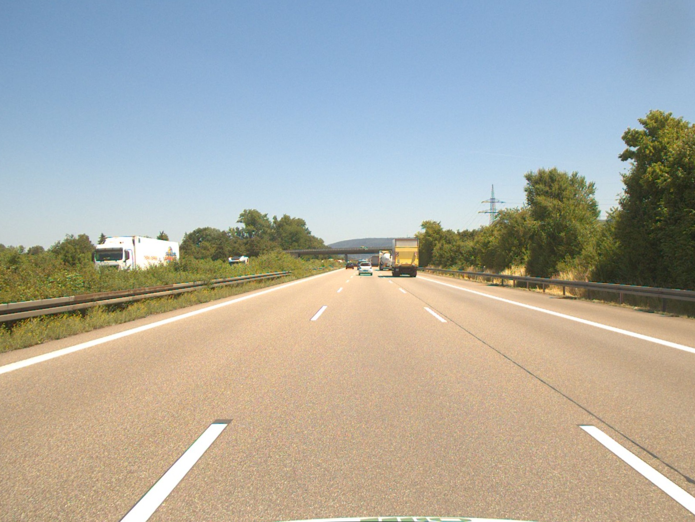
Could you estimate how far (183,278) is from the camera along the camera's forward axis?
26015mm

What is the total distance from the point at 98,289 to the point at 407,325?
25.7 ft

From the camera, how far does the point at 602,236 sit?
131 feet

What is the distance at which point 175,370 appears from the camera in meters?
10.1

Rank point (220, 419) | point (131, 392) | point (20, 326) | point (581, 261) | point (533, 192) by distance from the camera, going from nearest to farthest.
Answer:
point (220, 419)
point (131, 392)
point (20, 326)
point (581, 261)
point (533, 192)

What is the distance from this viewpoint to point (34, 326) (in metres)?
12.8

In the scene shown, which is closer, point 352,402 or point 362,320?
point 352,402

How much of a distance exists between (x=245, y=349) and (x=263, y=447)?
659 centimetres

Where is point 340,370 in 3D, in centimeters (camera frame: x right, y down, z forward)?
(-10, 149, 1000)

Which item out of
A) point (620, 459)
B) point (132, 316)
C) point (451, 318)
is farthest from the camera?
point (451, 318)

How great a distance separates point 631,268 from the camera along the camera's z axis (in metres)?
32.5

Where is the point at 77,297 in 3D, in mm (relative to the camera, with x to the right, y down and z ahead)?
(-5960, 771, 15778)

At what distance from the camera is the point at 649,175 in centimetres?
2963

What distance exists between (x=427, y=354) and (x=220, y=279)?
67.4 ft

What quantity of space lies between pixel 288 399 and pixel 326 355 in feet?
12.3

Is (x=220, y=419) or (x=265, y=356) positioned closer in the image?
(x=220, y=419)

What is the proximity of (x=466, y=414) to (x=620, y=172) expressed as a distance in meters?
29.6

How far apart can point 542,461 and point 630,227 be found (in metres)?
29.7

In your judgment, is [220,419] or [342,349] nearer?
[220,419]

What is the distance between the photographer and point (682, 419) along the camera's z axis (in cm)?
676

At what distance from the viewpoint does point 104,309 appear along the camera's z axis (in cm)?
1730

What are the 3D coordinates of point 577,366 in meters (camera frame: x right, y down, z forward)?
(3.46, 1.51, 10.44)

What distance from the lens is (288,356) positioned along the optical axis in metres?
11.5
